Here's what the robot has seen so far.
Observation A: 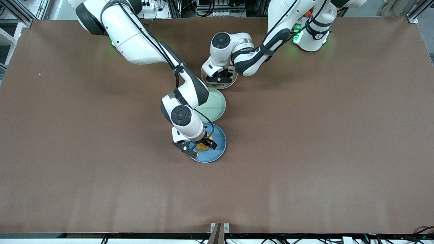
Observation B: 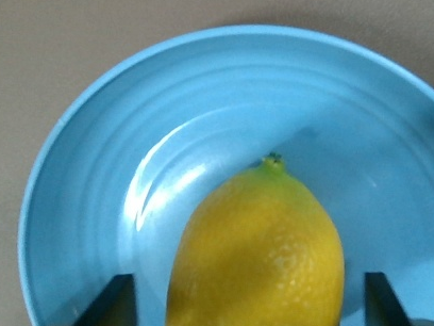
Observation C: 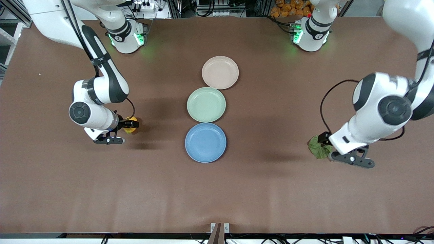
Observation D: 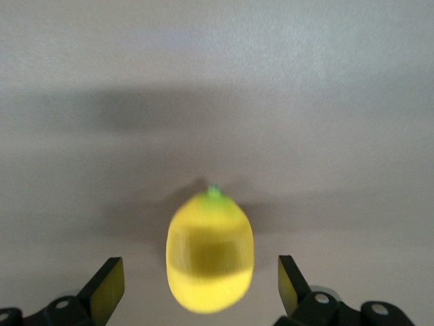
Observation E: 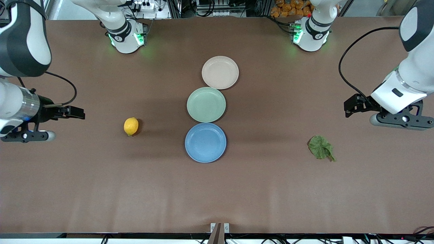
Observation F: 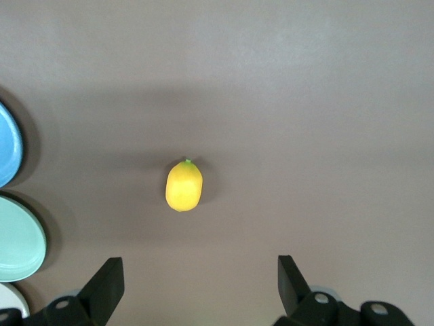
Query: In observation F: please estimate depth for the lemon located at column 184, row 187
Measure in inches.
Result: 16.4
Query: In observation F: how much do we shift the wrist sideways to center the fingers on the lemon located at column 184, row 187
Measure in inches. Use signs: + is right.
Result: -1.6
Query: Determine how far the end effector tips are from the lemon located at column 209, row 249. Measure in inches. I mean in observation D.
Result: 0.6
